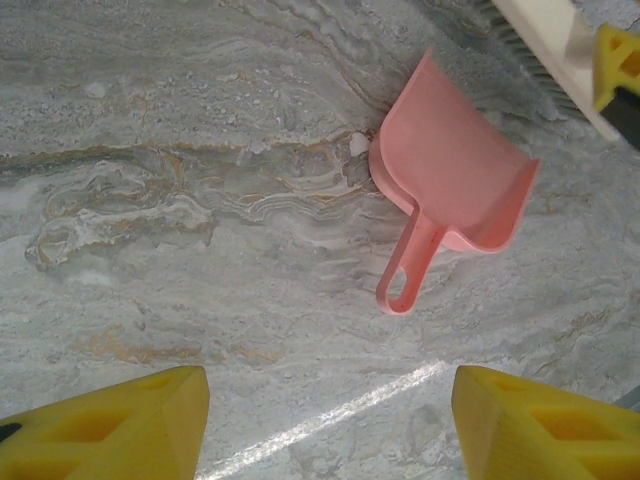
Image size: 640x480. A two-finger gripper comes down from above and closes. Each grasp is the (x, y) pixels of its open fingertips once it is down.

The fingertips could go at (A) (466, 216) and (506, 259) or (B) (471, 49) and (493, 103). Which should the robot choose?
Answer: A

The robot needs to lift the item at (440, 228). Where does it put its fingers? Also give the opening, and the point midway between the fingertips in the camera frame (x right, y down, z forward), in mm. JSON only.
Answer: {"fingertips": [[434, 209], [436, 263]], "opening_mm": 42, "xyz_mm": [85, -3, 302]}

